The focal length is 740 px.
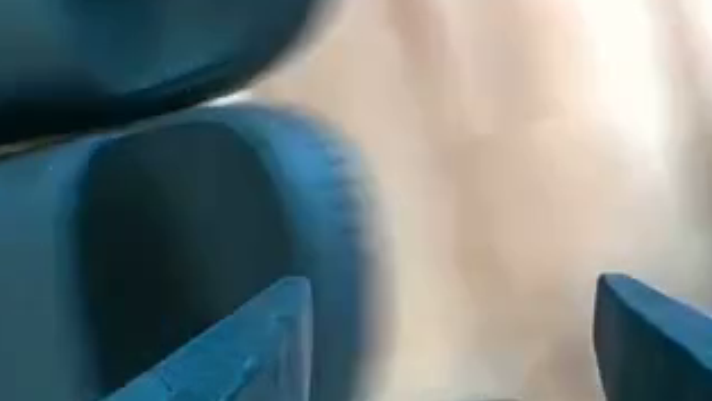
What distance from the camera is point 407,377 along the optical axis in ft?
1.151

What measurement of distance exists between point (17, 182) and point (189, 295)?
0.174ft

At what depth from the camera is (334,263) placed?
0.524 feet

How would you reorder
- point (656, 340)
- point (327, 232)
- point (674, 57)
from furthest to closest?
point (674, 57) → point (327, 232) → point (656, 340)

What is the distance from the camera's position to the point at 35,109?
0.607 ft

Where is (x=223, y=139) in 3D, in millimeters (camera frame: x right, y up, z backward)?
(-30, 14, -168)

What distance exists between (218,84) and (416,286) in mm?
188

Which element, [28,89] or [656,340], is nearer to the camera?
[656,340]

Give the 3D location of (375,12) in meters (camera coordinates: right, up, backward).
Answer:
(0.009, 0.087, -0.339)

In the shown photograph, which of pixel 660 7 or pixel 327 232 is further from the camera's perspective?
pixel 660 7

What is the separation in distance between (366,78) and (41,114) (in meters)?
0.183

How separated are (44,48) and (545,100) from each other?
0.200 metres

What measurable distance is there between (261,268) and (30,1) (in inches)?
3.18

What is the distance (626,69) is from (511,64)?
4.8 cm

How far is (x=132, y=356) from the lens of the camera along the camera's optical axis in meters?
0.178

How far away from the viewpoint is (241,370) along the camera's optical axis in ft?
0.244

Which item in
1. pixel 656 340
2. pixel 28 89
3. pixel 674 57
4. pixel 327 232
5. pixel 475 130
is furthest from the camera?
pixel 475 130

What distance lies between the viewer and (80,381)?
0.177 m

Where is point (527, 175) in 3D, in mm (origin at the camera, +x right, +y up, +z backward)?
(74, 11, -312)

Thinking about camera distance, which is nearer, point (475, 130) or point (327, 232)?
point (327, 232)

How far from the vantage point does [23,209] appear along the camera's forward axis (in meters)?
0.182

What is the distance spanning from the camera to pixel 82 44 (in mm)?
179

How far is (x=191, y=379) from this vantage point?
0.238 feet
